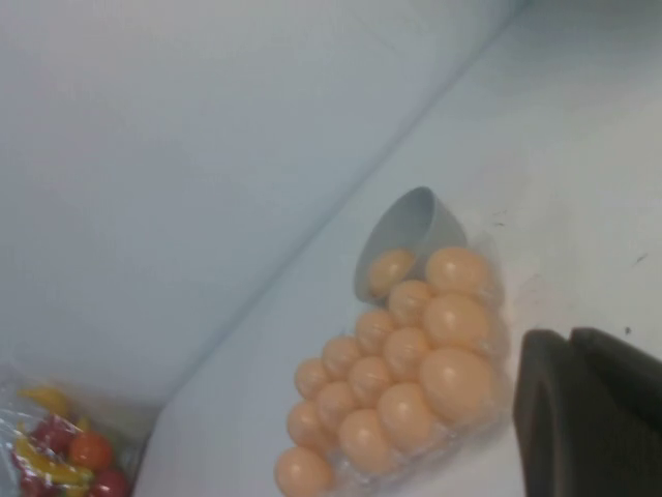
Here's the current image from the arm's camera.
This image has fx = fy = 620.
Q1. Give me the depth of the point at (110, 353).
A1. 1047 mm

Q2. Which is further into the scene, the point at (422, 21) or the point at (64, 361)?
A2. the point at (64, 361)

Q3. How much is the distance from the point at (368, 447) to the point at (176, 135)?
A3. 497 mm

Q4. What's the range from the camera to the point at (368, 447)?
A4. 450 mm

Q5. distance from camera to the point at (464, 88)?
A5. 692 mm

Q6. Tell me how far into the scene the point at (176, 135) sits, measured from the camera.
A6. 790 mm

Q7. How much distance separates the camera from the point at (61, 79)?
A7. 741 mm

